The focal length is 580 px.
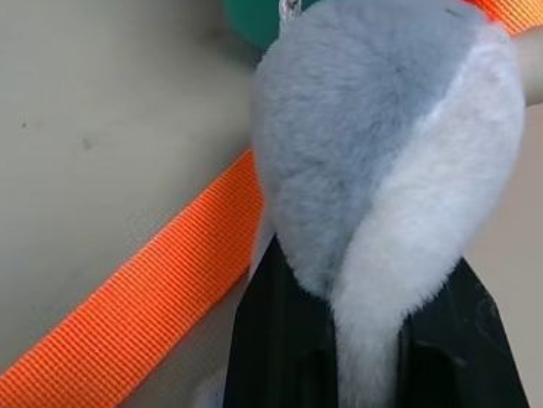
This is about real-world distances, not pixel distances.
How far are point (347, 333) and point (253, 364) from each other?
0.014 metres

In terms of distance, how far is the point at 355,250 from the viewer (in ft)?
0.275

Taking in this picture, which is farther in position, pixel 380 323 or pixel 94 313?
pixel 94 313

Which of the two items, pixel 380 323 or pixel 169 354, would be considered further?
pixel 169 354

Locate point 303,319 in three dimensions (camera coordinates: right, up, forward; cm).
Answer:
(0.5, -1.7, 8.4)

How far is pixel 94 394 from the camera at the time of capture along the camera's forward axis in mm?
131

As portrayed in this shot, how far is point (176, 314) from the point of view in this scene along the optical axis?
0.459 ft

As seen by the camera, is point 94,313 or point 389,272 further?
point 94,313

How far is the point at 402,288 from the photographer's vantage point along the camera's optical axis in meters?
0.083

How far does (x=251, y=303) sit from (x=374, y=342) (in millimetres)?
19

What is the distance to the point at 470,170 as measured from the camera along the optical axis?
84 millimetres

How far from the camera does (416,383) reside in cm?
8.2

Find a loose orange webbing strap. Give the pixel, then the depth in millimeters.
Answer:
(104, 348), 134 millimeters

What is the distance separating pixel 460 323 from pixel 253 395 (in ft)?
0.100

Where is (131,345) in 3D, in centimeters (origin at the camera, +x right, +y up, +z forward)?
(-3.2, -3.2, 13.5)

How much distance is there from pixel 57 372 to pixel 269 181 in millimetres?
72

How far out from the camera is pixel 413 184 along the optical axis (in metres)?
0.083

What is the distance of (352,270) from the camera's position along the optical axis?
0.275 ft
